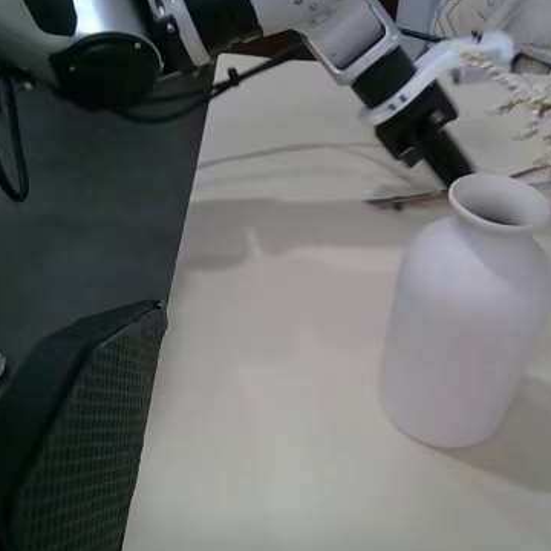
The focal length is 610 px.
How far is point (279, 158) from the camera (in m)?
0.54
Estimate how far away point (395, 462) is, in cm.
31.7
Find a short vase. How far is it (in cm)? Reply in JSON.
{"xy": [467, 317], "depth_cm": 27.5}
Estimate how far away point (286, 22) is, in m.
0.39
